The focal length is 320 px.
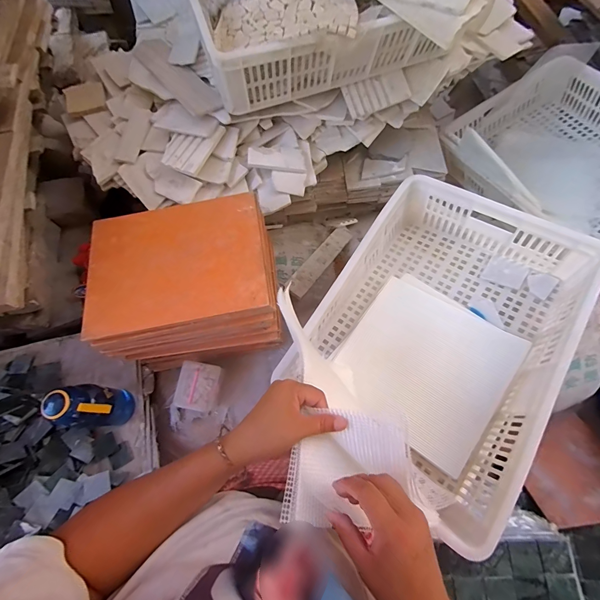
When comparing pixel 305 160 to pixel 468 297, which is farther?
pixel 305 160

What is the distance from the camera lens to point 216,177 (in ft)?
2.628

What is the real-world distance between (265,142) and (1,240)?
64.7 cm

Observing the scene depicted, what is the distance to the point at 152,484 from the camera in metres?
0.316

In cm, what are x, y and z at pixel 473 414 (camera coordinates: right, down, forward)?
(33.4, 22.1, 62.4)

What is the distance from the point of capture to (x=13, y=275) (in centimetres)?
72.3

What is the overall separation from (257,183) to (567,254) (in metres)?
0.692

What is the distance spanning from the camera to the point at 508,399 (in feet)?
2.080

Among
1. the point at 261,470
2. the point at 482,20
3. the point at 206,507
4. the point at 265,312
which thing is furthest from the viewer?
the point at 482,20

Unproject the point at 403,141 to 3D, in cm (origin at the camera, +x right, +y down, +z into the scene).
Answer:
(31.7, -48.8, 99.5)

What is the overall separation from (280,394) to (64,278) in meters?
0.994

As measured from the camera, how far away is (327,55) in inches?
27.11

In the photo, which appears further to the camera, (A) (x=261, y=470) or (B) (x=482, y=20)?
(B) (x=482, y=20)

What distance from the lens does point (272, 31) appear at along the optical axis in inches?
26.60

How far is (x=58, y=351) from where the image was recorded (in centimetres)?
88.9

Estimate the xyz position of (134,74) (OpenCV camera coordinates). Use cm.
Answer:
(-43.0, -58.6, 84.0)

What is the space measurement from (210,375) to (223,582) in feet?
1.948

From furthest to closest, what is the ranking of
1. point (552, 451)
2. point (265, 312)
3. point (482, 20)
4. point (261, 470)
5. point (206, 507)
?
point (552, 451) > point (482, 20) > point (265, 312) > point (261, 470) > point (206, 507)

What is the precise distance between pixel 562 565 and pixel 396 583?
1.708ft

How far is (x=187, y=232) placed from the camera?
67.7 cm

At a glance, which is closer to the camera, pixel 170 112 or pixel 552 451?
pixel 170 112

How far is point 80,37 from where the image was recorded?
1226 mm

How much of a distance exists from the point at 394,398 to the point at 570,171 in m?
0.906
